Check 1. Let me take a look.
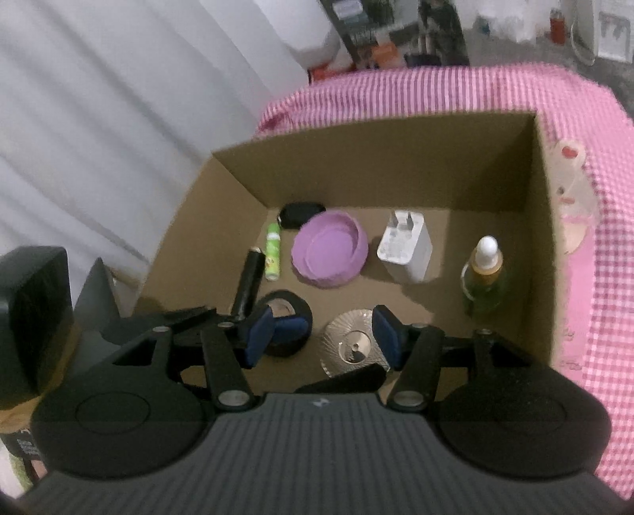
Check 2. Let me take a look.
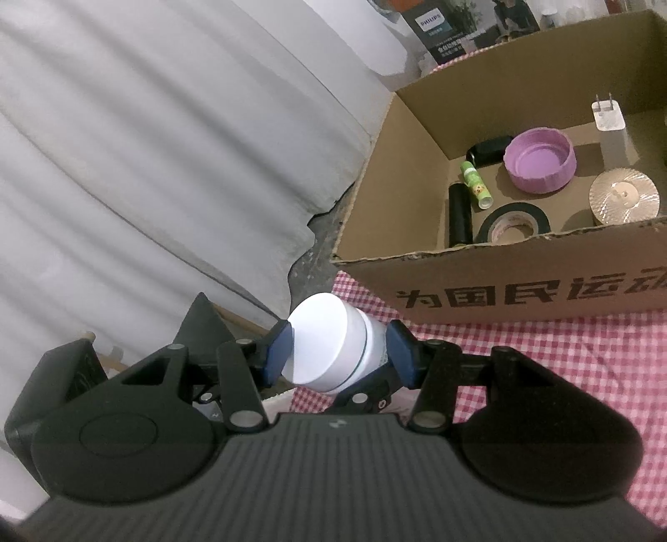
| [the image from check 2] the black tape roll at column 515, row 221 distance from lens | 0.24 metres |
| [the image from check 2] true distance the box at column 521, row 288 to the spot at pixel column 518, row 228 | 0.10 metres |
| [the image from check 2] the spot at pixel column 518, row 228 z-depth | 0.24 metres |
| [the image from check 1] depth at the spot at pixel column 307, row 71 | 1.31 metres |
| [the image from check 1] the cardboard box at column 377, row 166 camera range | 0.25 metres |
